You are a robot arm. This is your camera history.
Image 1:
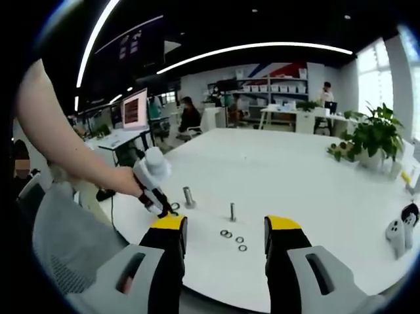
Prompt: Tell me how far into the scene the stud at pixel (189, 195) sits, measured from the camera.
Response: 374 millimetres.

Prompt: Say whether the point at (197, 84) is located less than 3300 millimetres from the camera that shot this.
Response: No.

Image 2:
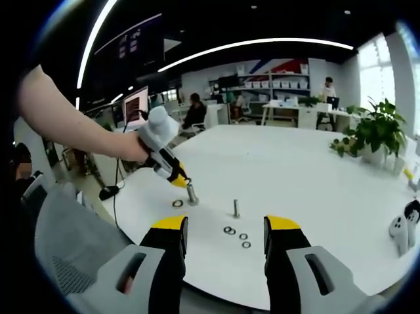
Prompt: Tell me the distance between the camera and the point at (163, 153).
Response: 297 millimetres.

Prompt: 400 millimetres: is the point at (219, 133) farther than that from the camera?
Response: Yes.

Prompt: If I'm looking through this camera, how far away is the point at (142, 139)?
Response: 247 millimetres.

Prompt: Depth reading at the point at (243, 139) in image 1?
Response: 944 millimetres.

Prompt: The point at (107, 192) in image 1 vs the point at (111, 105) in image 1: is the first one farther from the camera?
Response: No.

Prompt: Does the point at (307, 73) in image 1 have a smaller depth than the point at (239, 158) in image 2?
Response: No.

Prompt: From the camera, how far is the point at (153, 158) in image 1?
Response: 250 millimetres.

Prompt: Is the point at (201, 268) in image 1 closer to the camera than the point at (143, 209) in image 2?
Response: Yes.

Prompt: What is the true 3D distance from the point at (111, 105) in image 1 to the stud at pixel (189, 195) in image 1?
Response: 5671 millimetres.

